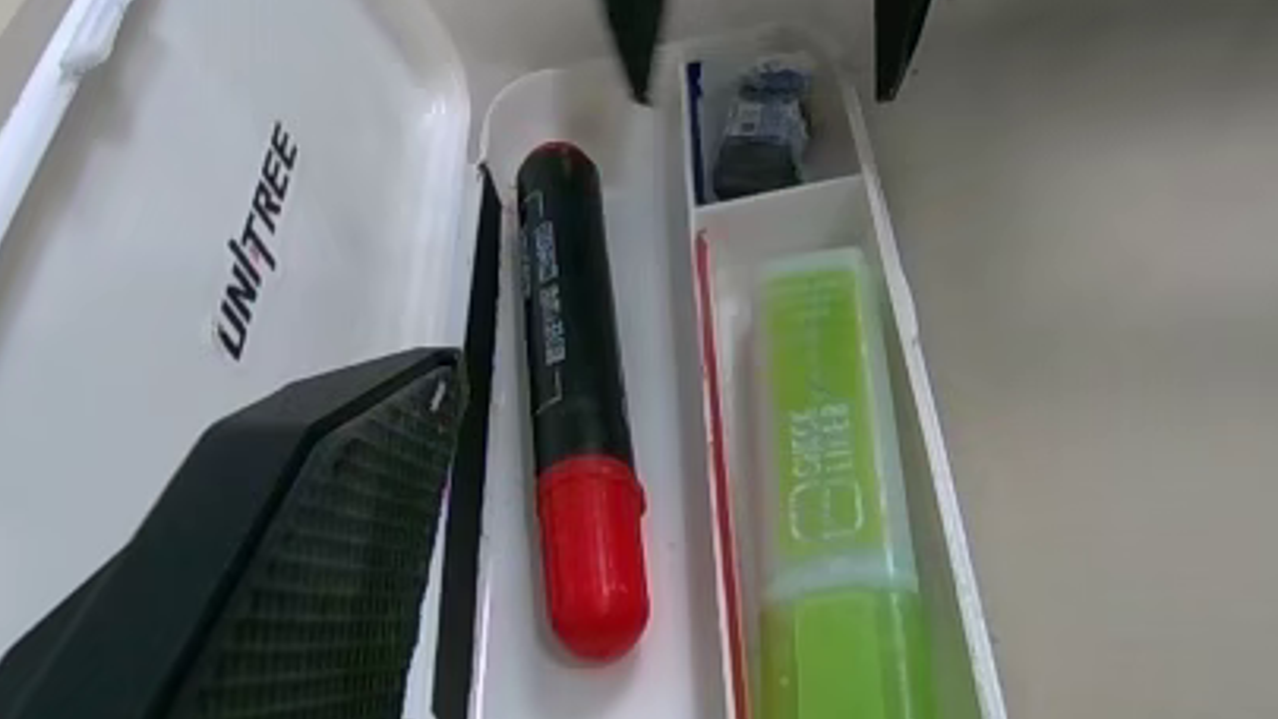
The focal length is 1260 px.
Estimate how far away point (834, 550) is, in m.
0.199
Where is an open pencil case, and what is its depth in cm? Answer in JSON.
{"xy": [269, 222], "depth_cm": 20.6}
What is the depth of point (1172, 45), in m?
0.289
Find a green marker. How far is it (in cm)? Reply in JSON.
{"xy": [840, 502], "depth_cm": 20.7}
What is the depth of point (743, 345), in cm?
24.8
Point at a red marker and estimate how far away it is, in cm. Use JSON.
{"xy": [579, 402], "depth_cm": 22.3}
